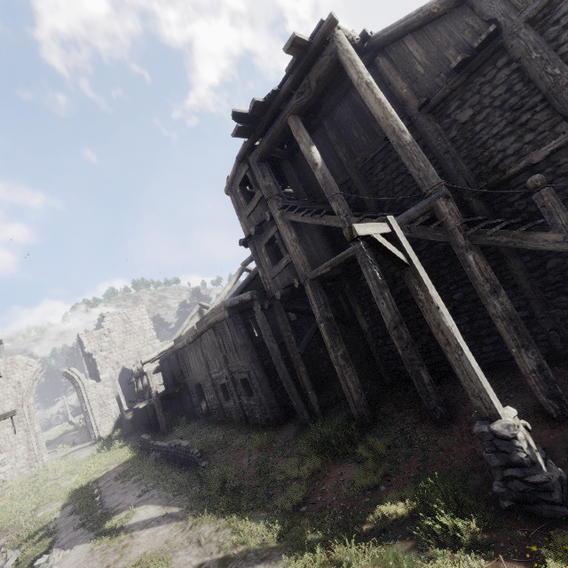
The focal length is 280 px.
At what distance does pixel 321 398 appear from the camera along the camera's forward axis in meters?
12.4

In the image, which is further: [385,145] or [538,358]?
[385,145]

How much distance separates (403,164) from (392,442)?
8018 mm

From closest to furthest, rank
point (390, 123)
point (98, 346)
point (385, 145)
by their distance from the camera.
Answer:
1. point (390, 123)
2. point (385, 145)
3. point (98, 346)

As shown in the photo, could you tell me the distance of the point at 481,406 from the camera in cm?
440

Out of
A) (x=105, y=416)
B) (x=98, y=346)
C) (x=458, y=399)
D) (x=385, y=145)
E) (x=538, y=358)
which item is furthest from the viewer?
(x=98, y=346)

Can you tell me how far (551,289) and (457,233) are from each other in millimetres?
3056

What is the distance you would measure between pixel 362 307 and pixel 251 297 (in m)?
4.42

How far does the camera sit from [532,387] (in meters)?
5.73

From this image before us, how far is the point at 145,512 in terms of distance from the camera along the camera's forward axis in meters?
8.73

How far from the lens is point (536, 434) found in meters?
5.46

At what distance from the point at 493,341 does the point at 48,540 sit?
1551 cm

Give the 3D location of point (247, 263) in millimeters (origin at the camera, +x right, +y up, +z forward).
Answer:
(-2573, 1457, 19844)

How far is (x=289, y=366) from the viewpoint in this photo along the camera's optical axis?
1377 centimetres

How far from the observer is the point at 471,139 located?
760 centimetres

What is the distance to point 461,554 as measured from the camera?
3.87m

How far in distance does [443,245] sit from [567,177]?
9.58 feet

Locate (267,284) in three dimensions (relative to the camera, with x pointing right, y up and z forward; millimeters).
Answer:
(-663, -18, 11461)

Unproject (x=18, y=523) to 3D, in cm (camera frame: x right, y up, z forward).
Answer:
(-1203, -1082, 1285)

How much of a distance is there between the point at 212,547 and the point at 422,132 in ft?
38.3

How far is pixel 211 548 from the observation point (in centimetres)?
597

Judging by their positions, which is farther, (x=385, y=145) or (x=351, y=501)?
(x=385, y=145)

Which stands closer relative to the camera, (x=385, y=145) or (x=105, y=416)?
(x=385, y=145)
